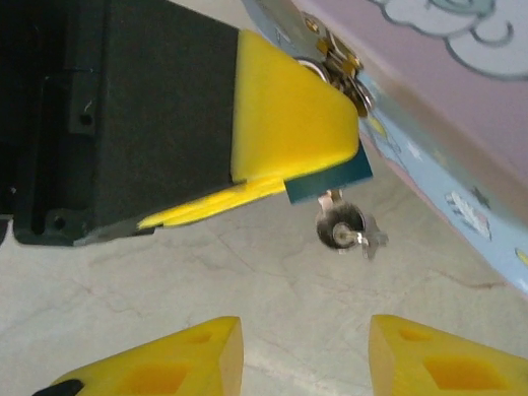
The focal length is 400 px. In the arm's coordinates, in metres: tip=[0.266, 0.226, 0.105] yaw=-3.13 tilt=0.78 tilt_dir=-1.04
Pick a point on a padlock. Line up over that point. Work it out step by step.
Padlock: pixel (340, 227)
Spot straight below the gripper: (398, 301)
Error right in the image ≈ 0.001 m
Error up in the image ≈ 0.027 m
Image right, in the arm's axes = (cos(yaw), sin(yaw)) = (cos(-3.13), sin(-3.13)) = (-1.000, -0.012)
Image up, in the arm's axes = (-sin(yaw), cos(yaw)) = (0.012, -1.000)
Move = error right * image right + error up * image up = 0.001 * (-1.000, -0.012) + 0.027 * (0.012, -1.000) = (-0.001, -0.027) m
New position = tip + move = (0.266, 0.226) + (-0.001, -0.027) = (0.265, 0.199) m
Distance to move = sqrt((-0.001)^2 + (-0.027)^2) = 0.027 m
Lined up before moving (within 0.02 m)? 0.027 >= 0.02, so no
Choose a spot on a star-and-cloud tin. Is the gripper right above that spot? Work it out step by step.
Star-and-cloud tin: pixel (465, 73)
Spot straight below the gripper: (398, 301)
Error right in the image ≈ 0.040 m
Error up in the image ≈ 0.053 m
Image right, in the arm's axes = (cos(yaw), sin(yaw)) = (cos(-3.13), sin(-3.13)) = (-1.000, -0.012)
Image up, in the arm's axes = (-sin(yaw), cos(yaw)) = (0.012, -1.000)
Move = error right * image right + error up * image up = 0.040 * (-1.000, -0.012) + 0.053 * (0.012, -1.000) = (-0.039, -0.053) m
New position = tip + move = (0.266, 0.226) + (-0.039, -0.053) = (0.227, 0.173) m
Distance to move = sqrt((-0.039)^2 + (-0.053)^2) = 0.066 m
Lined up (within 0.02 m)? 0.066 >= 0.02, so no
